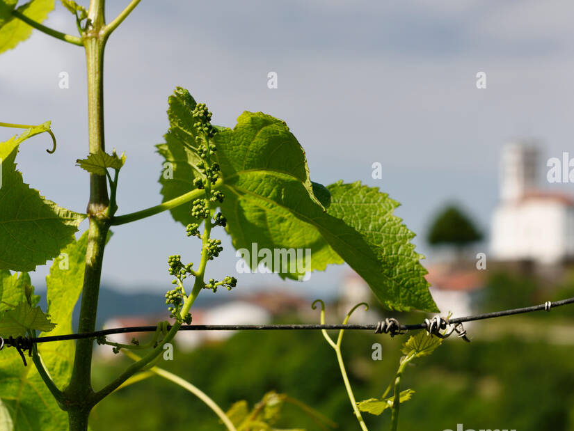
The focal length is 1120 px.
From this vantage point, how far off is the green grape leaf near (296, 208)? Answer in mm. -> 493
Where along the depth axis is the point at (295, 231), counting from the camera? Answer in mm. -> 500
Distance from the point at (376, 269) to the green grape leaf near (296, 208)? Answer in mm. -> 44
Please report the distance between the lens and the grape flower cluster near (200, 218). Answer in mm. -> 482
Does the point at (365, 232) sit beyond the 1000 millimetres mark from the camera? Answer yes or no. -> no
At what distance from the camera does the point at (376, 269) appear? Answer in mm. -> 492
